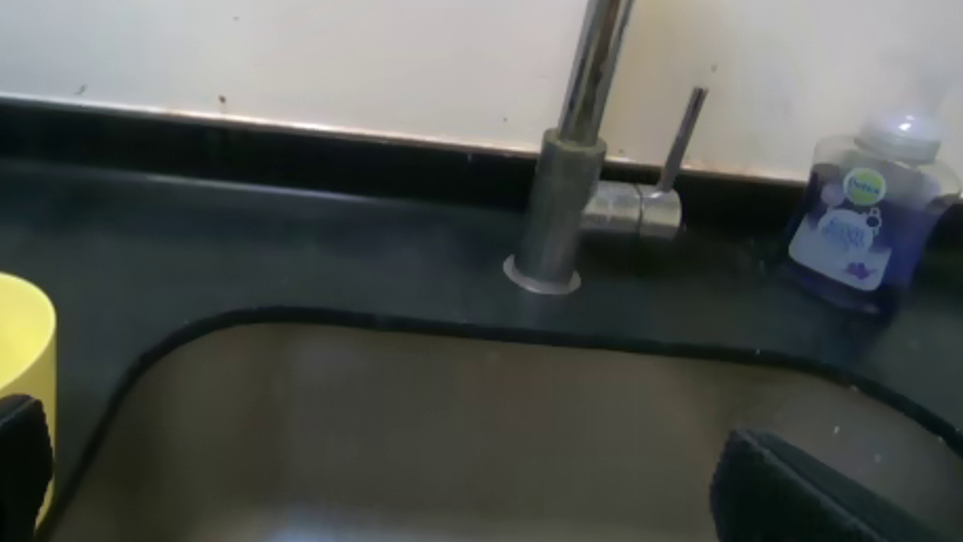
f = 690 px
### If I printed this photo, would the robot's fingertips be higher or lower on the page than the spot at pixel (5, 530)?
In the photo, the robot's fingertips appear higher than the spot at pixel (5, 530).

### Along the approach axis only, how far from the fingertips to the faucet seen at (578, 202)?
28.6cm along the approach axis.

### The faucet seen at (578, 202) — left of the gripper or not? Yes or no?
No

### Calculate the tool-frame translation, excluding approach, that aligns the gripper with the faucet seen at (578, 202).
You'd move 11.0cm right and 11.5cm down.

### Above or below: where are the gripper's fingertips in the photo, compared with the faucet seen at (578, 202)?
The gripper's fingertips appear below the faucet seen at (578, 202) in the photo.

